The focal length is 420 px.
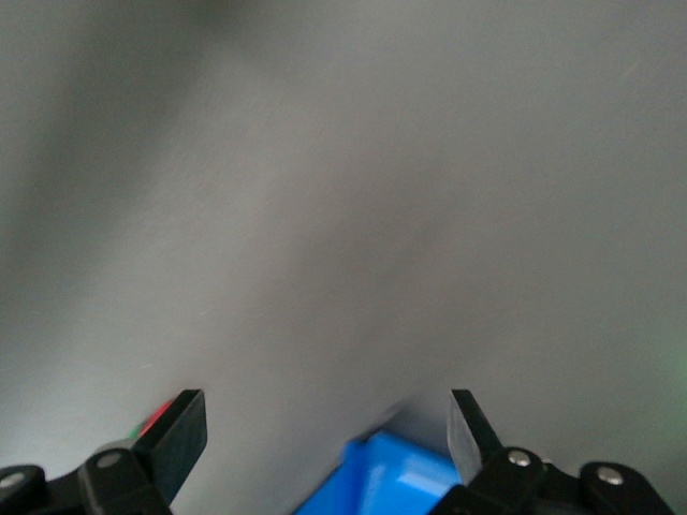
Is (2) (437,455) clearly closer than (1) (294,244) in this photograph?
No

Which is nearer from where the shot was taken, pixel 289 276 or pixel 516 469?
pixel 516 469

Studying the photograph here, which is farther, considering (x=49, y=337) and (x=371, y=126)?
(x=49, y=337)

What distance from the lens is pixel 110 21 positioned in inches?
13.71

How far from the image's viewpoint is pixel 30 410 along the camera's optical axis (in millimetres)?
568

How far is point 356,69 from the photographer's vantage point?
36.9 centimetres

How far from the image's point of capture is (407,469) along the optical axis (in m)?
0.55

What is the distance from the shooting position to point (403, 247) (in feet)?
1.48

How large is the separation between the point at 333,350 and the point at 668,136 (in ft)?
1.38

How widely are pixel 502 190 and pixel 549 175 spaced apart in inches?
1.85

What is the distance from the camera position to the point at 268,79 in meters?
0.37

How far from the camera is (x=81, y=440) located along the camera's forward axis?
1.958ft

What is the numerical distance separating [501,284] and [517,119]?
0.602ft

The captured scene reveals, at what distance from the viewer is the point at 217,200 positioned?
1.390 ft

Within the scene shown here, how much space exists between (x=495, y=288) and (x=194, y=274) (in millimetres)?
342

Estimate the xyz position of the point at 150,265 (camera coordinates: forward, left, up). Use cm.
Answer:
(45.9, 21.7, -0.7)

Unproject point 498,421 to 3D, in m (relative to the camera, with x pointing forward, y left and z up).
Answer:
(0.575, -0.212, -0.226)

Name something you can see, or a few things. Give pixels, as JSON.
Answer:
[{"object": "red cube", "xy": [159, 413]}]
